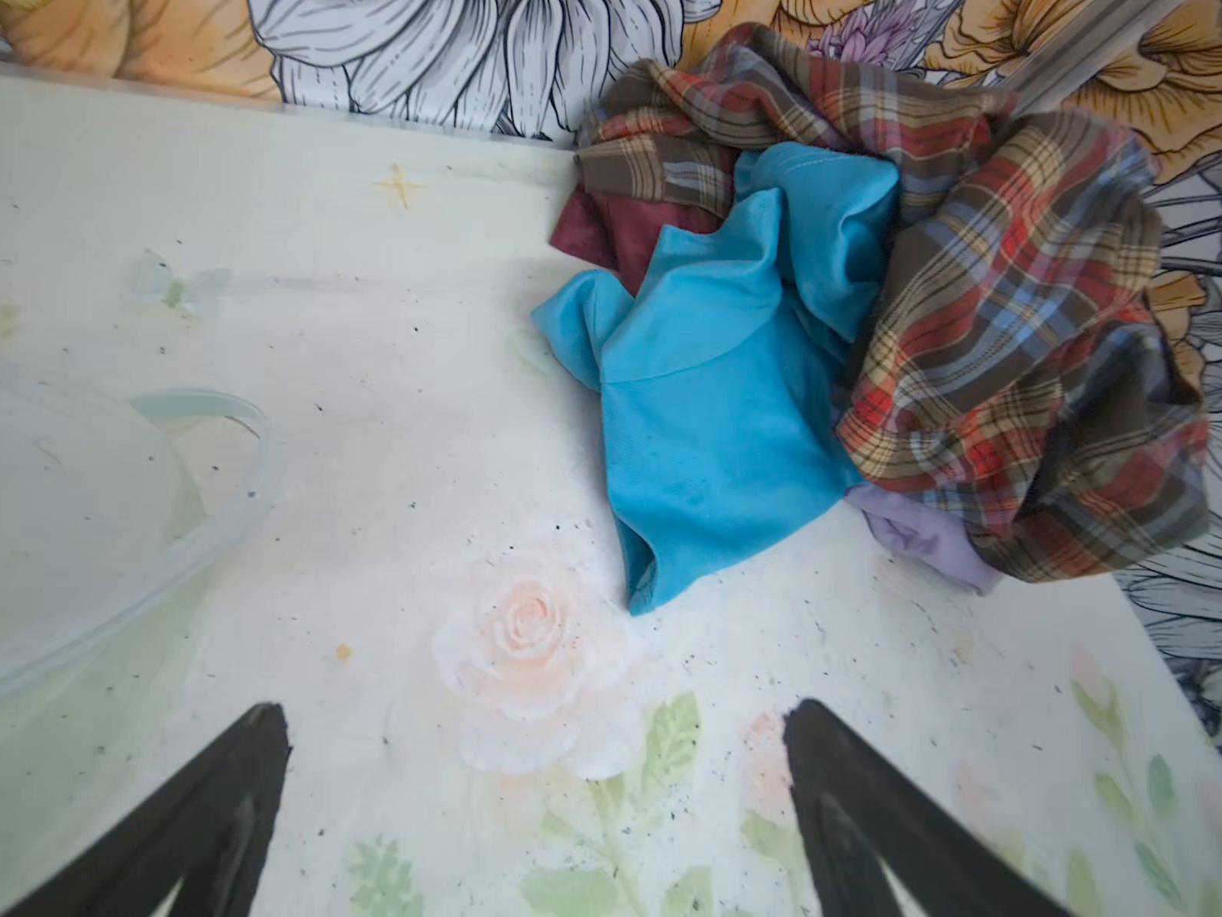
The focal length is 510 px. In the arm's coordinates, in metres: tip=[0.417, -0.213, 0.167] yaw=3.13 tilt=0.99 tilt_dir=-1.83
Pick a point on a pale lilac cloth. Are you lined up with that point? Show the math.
Pale lilac cloth: pixel (916, 529)
Spot straight below the gripper: (406, 735)
Error right in the picture: about 0.323 m
Error up in the picture: about 0.111 m
Picture right, in the arm's axes = (cos(yaw), sin(yaw)) = (cos(3.13), sin(3.13)) = (-1.000, 0.012)
Picture up, in the arm's axes = (-sin(yaw), cos(yaw)) = (-0.012, -1.000)
Move = error right * picture right + error up * picture up = 0.323 * (-1.000, 0.012) + 0.111 * (-0.012, -1.000) = (-0.324, -0.107) m
Goal = tip + move = (0.417, -0.213) + (-0.324, -0.107) = (0.093, -0.320) m
Length of the move = sqrt((-0.324)^2 + (-0.107)^2) = 0.341 m
Lined up (within 0.02 m)? 0.341 >= 0.02, so no
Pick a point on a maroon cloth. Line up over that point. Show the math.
Maroon cloth: pixel (611, 227)
Spot straight below the gripper: (406, 735)
Error right in the picture: about 0.104 m
Error up in the picture: about 0.292 m
Picture right, in the arm's axes = (cos(yaw), sin(yaw)) = (cos(3.13), sin(3.13)) = (-1.000, 0.012)
Picture up, in the arm's axes = (-sin(yaw), cos(yaw)) = (-0.012, -1.000)
Move = error right * picture right + error up * picture up = 0.104 * (-1.000, 0.012) + 0.292 * (-0.012, -1.000) = (-0.108, -0.291) m
Goal = tip + move = (0.417, -0.213) + (-0.108, -0.291) = (0.309, -0.504) m
Length of the move = sqrt((-0.108)^2 + (-0.291)^2) = 0.310 m
Lined up before moving (within 0.02 m)? 0.310 >= 0.02, so no
